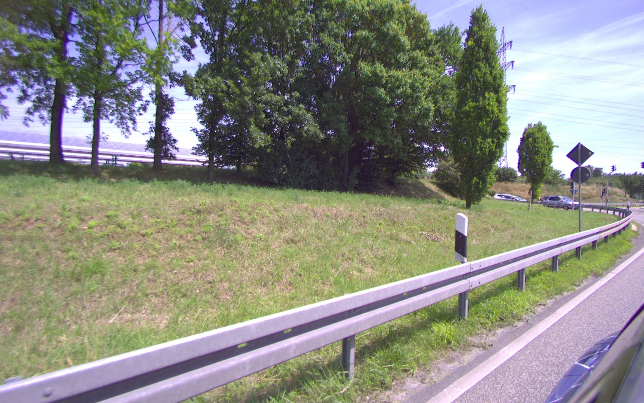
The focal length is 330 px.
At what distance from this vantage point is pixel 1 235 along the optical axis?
5.09m

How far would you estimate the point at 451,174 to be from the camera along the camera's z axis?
99.2 ft

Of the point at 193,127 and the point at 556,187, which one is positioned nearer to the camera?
the point at 193,127

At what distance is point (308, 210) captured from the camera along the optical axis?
941cm

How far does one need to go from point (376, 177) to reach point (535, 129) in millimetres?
20682

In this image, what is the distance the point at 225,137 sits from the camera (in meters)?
16.3

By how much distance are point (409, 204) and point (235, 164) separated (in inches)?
347

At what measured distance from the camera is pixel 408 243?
30.1ft

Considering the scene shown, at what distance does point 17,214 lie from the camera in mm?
5857

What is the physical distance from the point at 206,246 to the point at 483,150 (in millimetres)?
14216

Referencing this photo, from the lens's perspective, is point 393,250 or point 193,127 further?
point 193,127

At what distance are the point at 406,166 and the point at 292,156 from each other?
34.5 feet

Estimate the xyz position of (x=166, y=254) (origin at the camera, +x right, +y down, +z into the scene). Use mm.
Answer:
(-2723, 979, 5984)

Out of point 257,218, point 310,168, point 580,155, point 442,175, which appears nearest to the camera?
point 257,218

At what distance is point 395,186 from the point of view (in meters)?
24.2

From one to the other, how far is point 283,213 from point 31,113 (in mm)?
16375

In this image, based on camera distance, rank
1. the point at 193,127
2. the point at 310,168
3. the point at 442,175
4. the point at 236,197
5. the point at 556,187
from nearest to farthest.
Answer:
the point at 236,197
the point at 193,127
the point at 310,168
the point at 442,175
the point at 556,187

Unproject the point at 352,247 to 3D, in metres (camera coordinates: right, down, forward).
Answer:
(0.81, 1.13, 7.80)

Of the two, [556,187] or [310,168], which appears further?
[556,187]

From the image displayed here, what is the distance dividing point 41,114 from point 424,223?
19.1 meters

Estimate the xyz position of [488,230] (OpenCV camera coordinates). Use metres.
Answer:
(6.62, 1.23, 12.87)

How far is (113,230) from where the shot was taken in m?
6.10

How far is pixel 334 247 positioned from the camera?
7614 millimetres
